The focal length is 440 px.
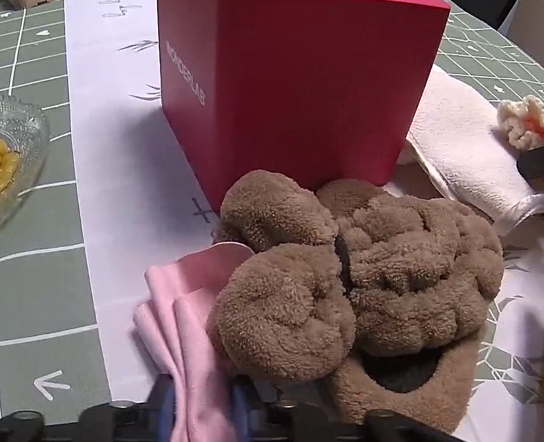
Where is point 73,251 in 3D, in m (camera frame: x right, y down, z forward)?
(-0.097, 0.013, 0.199)

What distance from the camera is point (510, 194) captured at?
0.774ft

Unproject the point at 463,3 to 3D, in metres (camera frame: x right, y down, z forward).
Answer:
(0.358, -0.405, 0.680)

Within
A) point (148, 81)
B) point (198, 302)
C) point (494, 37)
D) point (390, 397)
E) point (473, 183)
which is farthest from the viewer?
point (494, 37)

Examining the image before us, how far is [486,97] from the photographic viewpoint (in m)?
0.397

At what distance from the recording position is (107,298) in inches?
7.28

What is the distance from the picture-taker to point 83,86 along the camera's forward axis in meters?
0.307

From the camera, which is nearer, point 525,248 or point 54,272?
point 54,272

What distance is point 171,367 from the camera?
152 mm

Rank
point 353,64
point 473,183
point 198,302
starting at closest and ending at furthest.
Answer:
1. point 198,302
2. point 353,64
3. point 473,183

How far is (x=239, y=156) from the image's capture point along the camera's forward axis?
203mm

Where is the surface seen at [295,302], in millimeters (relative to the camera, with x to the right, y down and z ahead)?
(8, 27, 142)

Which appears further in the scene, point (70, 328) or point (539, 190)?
point (539, 190)

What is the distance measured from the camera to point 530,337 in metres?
0.205

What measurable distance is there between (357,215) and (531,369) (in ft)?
0.421

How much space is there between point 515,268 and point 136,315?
21.6 centimetres

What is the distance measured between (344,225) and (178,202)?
0.098 meters

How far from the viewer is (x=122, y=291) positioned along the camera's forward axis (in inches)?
7.44

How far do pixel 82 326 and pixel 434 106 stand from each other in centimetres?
24.9

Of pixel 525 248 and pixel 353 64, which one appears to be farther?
pixel 525 248

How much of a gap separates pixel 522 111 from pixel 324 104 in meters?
0.163

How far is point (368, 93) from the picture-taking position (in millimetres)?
206
